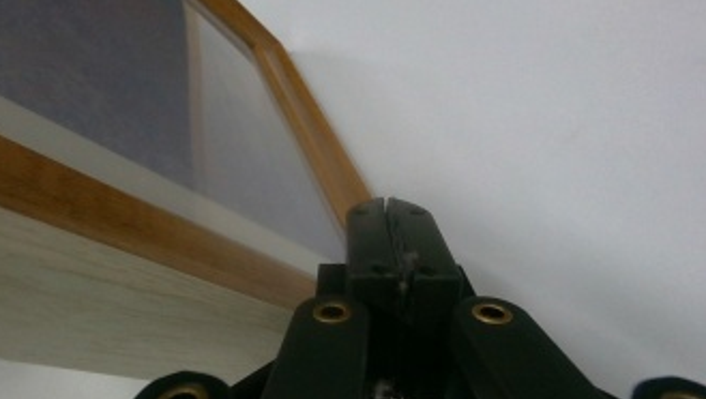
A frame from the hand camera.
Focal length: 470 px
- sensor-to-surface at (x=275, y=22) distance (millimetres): 349
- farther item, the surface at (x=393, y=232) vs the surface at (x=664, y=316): surface at (x=664, y=316)
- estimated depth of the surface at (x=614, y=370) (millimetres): 154
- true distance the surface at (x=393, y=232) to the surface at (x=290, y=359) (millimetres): 41
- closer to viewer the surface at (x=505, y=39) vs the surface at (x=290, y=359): surface at (x=290, y=359)
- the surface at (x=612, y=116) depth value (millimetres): 219
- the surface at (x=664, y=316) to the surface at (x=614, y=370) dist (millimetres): 27
